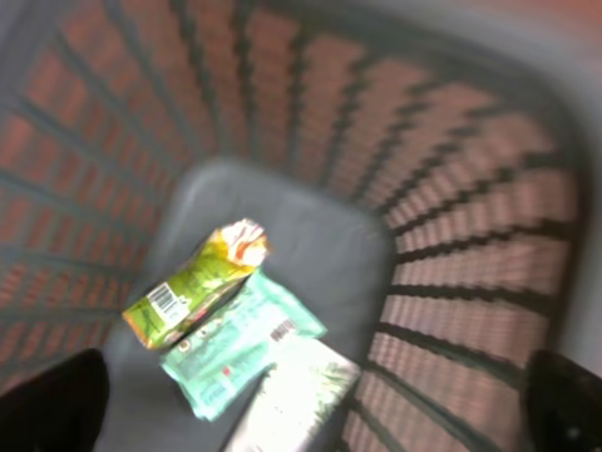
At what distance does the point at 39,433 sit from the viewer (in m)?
0.071

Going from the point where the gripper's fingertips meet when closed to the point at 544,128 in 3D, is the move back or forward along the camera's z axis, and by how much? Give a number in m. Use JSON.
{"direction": "forward", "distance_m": 0.075}

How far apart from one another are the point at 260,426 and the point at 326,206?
8.24 inches

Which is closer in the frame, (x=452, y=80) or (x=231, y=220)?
(x=452, y=80)

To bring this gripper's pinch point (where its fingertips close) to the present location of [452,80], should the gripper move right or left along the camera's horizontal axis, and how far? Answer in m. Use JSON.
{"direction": "right", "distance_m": 0.070}

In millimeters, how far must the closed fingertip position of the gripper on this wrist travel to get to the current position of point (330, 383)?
294

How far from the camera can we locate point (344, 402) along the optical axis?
366 millimetres

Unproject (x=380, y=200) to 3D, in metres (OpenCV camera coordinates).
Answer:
(0.071, -0.023, 0.360)

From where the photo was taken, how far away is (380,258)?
39.8 centimetres

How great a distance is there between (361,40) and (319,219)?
0.229 m

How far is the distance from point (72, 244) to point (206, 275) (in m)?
0.103

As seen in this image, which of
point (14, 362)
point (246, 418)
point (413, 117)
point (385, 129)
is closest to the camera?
point (413, 117)

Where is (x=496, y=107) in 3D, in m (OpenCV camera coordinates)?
(0.089, -0.054, 0.183)

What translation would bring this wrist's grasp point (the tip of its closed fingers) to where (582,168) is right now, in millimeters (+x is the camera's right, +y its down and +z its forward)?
(111, -57, 64)

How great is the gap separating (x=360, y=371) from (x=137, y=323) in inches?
7.89

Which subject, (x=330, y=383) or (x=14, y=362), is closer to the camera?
(x=14, y=362)

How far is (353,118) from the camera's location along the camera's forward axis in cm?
25.6

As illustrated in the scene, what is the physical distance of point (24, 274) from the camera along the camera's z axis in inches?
10.63

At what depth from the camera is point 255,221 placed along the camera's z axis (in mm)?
406

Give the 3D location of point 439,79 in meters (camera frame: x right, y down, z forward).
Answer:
(0.067, -0.071, 0.195)

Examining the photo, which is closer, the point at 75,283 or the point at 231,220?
the point at 75,283

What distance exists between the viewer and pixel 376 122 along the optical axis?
248 millimetres

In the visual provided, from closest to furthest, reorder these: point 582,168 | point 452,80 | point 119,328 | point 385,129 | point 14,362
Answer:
point 582,168, point 452,80, point 385,129, point 14,362, point 119,328

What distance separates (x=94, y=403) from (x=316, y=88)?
0.203 metres

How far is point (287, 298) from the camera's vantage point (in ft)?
1.251

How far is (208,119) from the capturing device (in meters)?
0.341

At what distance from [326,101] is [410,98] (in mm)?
56
